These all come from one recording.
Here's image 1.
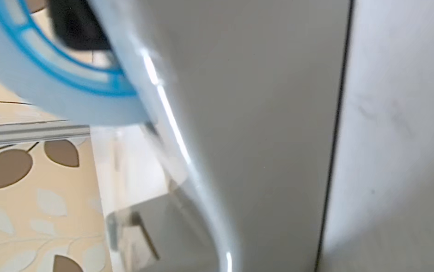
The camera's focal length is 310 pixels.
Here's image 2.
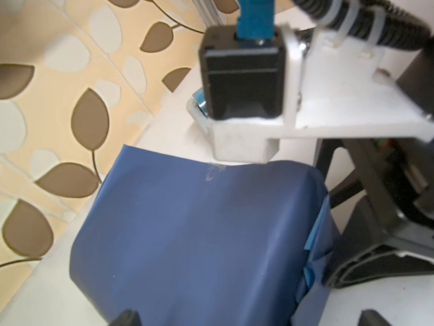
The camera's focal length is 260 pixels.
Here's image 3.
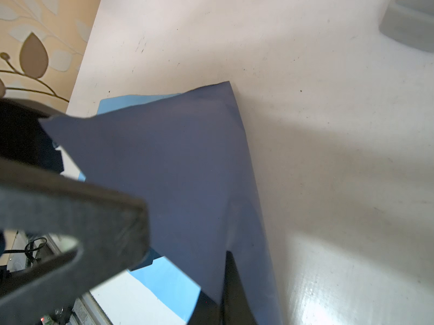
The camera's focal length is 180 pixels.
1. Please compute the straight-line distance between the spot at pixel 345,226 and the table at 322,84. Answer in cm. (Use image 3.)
12.4
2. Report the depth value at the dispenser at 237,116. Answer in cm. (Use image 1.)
5.7
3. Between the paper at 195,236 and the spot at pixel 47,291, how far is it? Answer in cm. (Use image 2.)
36.2
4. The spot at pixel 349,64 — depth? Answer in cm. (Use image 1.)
6.2
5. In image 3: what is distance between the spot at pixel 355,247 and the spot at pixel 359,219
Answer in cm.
2.1
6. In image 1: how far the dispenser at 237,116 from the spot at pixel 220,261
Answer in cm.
3.3
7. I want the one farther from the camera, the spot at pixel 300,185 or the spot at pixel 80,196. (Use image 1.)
spot at pixel 80,196
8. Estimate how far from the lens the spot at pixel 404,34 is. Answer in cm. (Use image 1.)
5.0
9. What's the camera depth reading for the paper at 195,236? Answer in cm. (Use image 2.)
18.3
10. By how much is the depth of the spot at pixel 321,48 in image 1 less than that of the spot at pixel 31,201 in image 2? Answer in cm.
45.6
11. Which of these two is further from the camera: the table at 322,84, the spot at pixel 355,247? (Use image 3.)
table at 322,84
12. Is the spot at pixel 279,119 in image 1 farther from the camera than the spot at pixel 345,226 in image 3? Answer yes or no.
no
